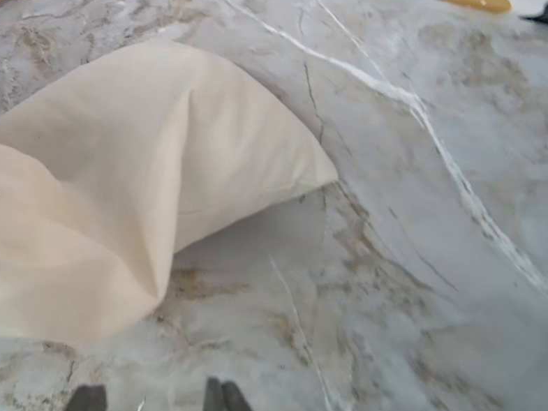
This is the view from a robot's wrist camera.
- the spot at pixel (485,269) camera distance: 323mm
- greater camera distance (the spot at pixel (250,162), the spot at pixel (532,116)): the spot at pixel (532,116)
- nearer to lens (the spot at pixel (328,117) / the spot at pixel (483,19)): the spot at pixel (328,117)
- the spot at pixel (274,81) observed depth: 390mm
